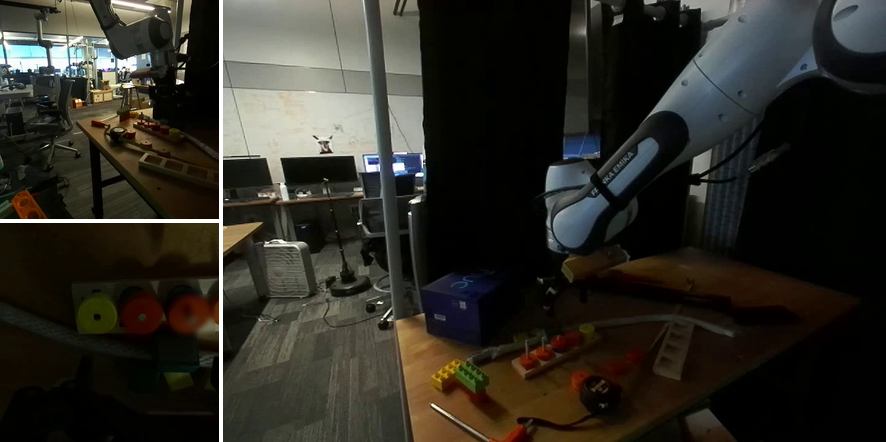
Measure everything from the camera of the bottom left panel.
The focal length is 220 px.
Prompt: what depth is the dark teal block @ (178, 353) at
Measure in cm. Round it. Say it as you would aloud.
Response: Twenty-one centimetres.

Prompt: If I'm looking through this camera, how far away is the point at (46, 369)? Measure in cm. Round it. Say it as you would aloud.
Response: Twenty-seven centimetres.

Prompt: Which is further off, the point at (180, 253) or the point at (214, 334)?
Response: The point at (214, 334).

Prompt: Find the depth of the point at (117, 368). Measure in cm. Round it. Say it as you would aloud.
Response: Twenty-seven centimetres.

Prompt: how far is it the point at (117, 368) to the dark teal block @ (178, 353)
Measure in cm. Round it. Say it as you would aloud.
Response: Eight centimetres.

